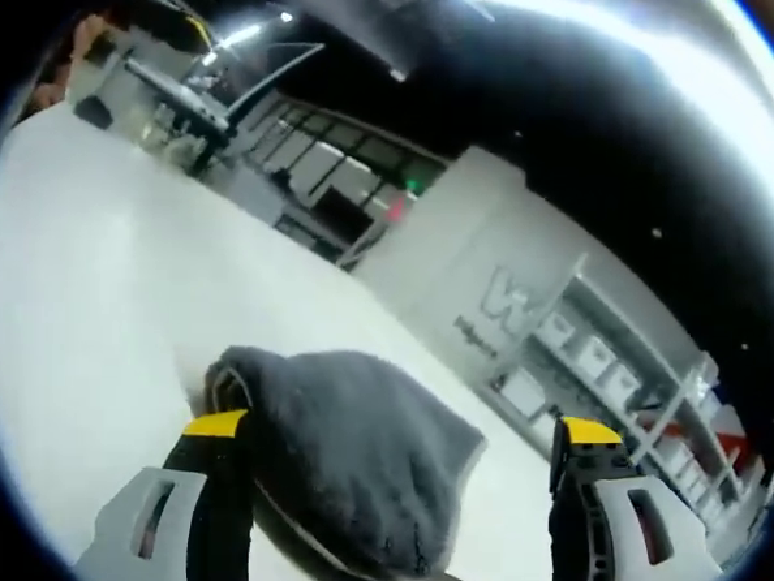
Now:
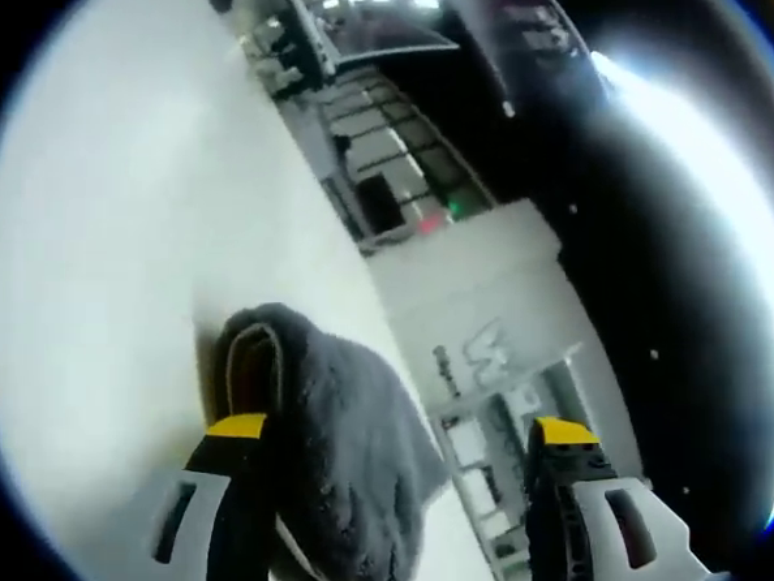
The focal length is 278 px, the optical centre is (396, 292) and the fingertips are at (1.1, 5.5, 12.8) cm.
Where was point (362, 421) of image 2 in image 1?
[353, 418]
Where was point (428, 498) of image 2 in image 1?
[463, 465]
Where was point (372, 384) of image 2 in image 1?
[357, 383]
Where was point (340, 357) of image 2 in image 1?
[308, 371]
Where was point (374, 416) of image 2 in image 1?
[368, 409]
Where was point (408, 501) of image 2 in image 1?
[429, 477]
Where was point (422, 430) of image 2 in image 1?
[440, 405]
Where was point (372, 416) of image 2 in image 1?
[365, 410]
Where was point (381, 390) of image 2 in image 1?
[371, 384]
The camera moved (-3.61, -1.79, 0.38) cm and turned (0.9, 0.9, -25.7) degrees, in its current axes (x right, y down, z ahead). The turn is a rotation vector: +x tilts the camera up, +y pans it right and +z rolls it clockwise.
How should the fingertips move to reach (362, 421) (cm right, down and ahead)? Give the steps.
Match in image 1: (353, 418)
Lens distortion: small
Without the rotation = (353, 418) rotated by (-0.9, -0.9, 25.7) degrees = (296, 391)
Disparity in x = 296 − 362 = -66 px
Pixels from centre = 296 − 396 = -100 px
Depth = (focal length × move right − pixels from centre × move ahead) / disparity = (278 × (-3.61) − (-100) × 0.38) / (-66) = (-1003.58 − (-38)) / (-66) = -965.58 / (-66) = 14.6 cm
Right of the camera ≈ -1.9 cm
Down from the camera ≈ 7.4 cm
Offset = (right, down, depth) − fingertips = (-1.9, 7.4, 14.6) − (1.1, 5.5, 12.8) = (-3.0, 1.9, 1.8) cm
Would the fingertips close on that exact spot? no
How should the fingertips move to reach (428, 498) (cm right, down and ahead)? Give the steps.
Match in image 1: (463, 465)
Lens distortion: too large to triangulate
Depth by eye ≈ 17.4 cm
Right of the camera ≈ 2.5 cm
Down from the camera ≈ 16.3 cm
Offset = (right, down, depth) − fingertips = (2.5, 16.3, 17.4) − (1.1, 5.5, 12.8) = (1.4, 10.8, 4.6) cm
Would the fingertips close on that exact spot? no
